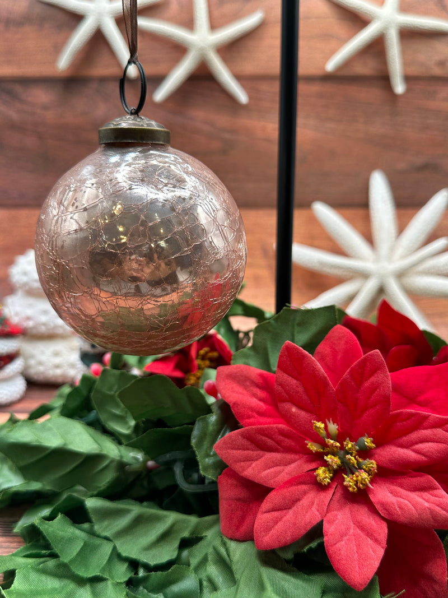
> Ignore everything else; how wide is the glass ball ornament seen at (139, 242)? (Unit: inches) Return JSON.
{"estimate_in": 3.0}
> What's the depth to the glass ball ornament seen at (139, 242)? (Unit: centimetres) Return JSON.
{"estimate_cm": 27.9}
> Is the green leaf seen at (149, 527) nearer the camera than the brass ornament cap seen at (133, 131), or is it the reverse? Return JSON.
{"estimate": "brass ornament cap"}
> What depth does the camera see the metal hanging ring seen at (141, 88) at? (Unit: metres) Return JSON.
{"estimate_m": 0.296}
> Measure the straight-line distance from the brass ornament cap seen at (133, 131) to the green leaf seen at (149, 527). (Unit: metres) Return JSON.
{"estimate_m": 0.176}
